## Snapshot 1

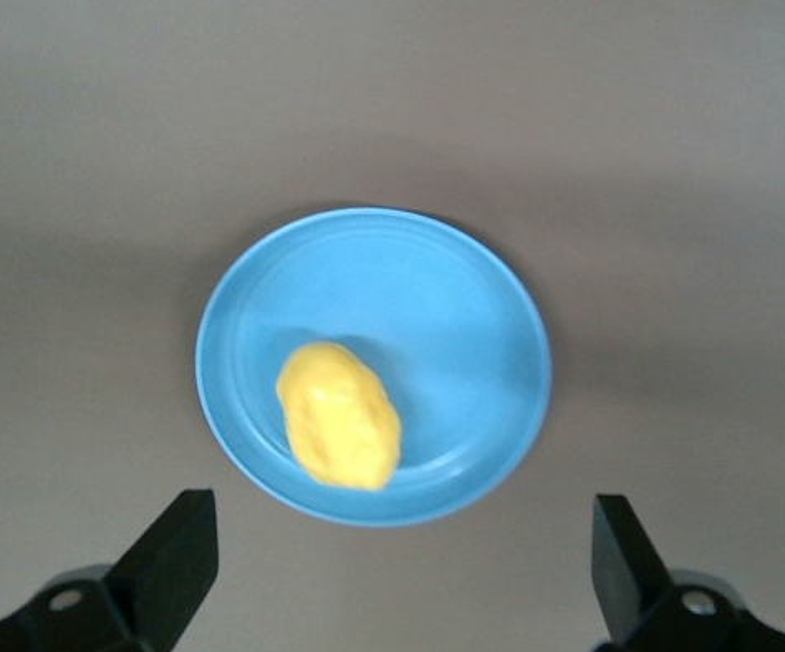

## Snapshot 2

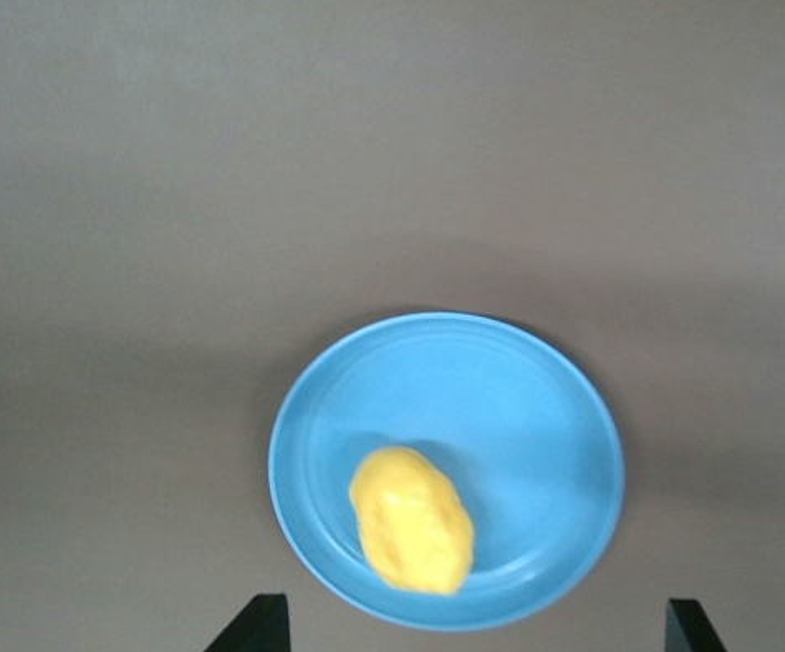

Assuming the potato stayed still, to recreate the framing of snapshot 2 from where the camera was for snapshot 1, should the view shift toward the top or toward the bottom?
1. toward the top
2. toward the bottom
1.
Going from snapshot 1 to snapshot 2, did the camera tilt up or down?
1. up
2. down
1.
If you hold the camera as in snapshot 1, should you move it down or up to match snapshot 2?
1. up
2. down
1.
